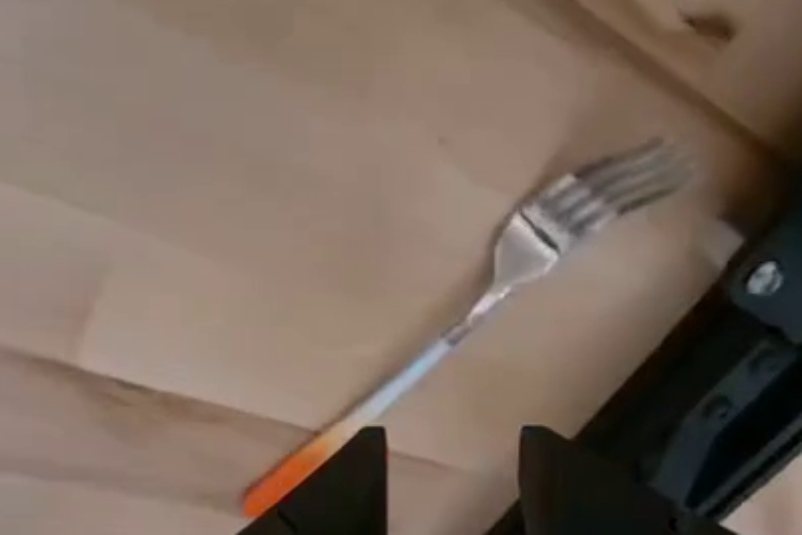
[request] what's the side-to-side gap from the fingers to the fork
Use a full sentence.
[reply] The lateral offset of the fork from the gripper fingertips is 50 mm to the right.
[request] The gripper tips — how far from the handle? Use a full sentence.
[reply] The separation between the fingertips and the handle measures 97 mm.
[request] Along the gripper's pointing direction, would the fork lie beyond a 100 mm advance? Reply YES or NO.
[reply] NO
